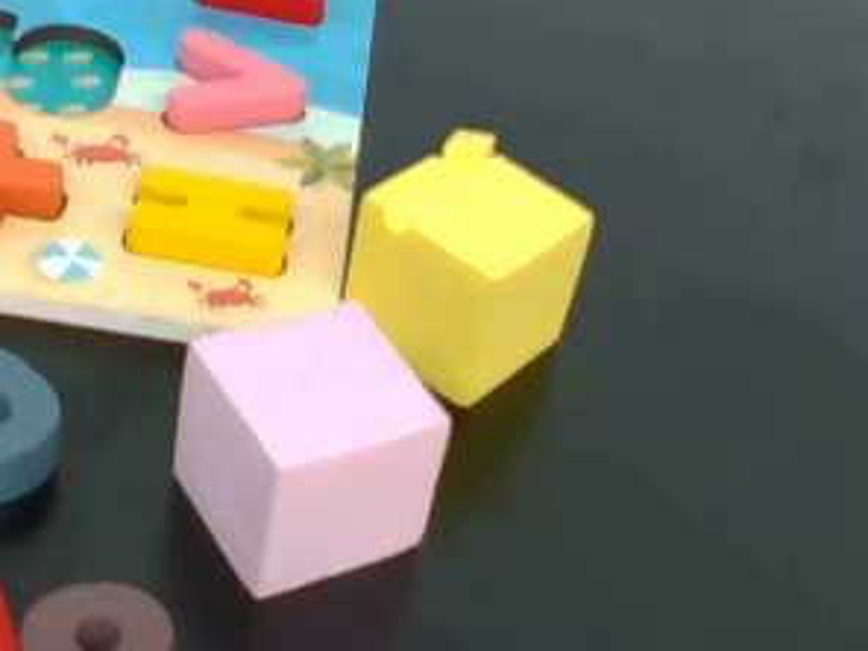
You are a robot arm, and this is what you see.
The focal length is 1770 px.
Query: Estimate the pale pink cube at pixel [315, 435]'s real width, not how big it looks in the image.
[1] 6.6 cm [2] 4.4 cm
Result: [2] 4.4 cm
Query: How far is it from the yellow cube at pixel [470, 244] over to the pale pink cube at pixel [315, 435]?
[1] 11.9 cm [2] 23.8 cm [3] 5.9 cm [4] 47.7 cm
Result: [3] 5.9 cm
